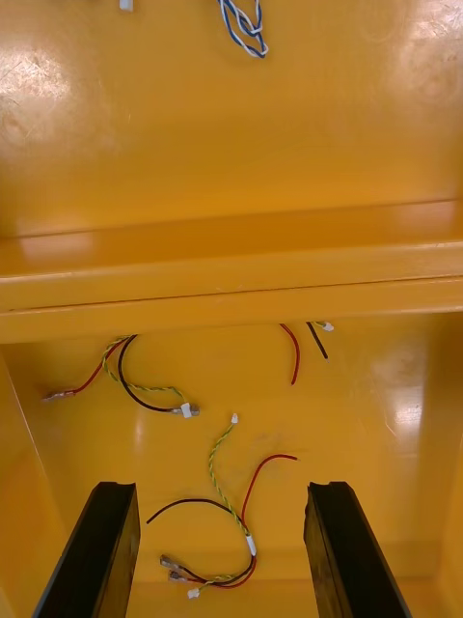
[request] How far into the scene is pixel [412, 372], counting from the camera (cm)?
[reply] It's roughly 24.1 centimeters from the lens.
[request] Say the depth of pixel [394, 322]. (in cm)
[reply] The camera is 22.7 centimeters from pixel [394, 322].
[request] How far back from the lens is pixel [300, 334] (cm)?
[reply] That's 23.2 centimeters.
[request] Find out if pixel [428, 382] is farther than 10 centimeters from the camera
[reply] yes
